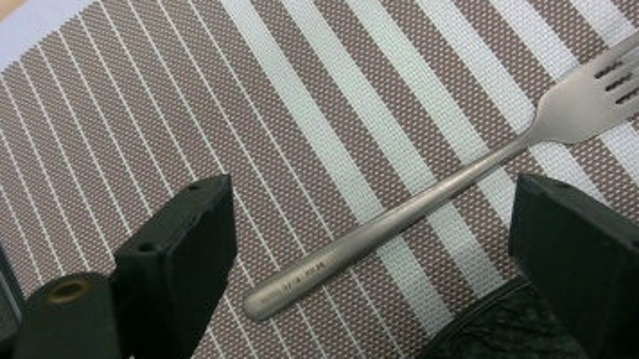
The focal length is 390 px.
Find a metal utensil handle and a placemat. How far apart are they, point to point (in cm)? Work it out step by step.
Metal utensil handle: at (297, 280), depth ≈ 15.2 cm
Placemat: at (322, 74), depth ≈ 16.4 cm
Offset across the image ≈ 8.4 cm
Depth offset = 16.4 - 15.2 = 1.2 cm
Straight-line distance = sqrt(offset across the image^2 + depth offset^2) = sqrt(8.4^2 + 1.2^2) = 8.5 cm
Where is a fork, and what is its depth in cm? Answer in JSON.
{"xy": [603, 92], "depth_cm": 14.2}
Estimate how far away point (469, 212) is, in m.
0.146
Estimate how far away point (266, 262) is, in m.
0.157
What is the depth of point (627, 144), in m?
0.139
